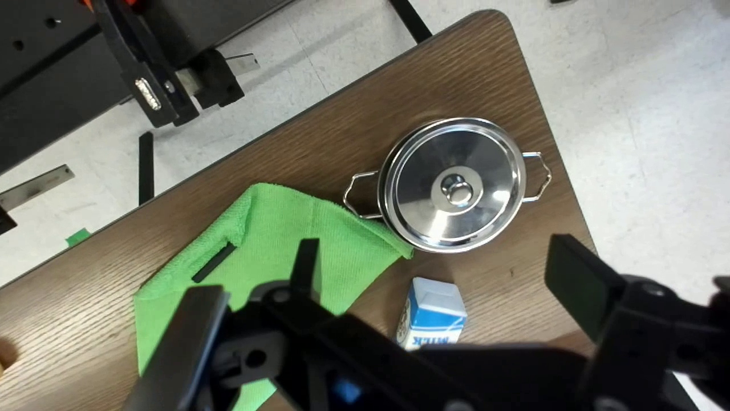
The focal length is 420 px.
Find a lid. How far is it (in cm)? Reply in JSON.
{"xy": [452, 187], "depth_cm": 28.9}
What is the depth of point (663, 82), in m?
0.982
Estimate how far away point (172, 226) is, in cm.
33.9
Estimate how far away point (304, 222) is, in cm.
32.2
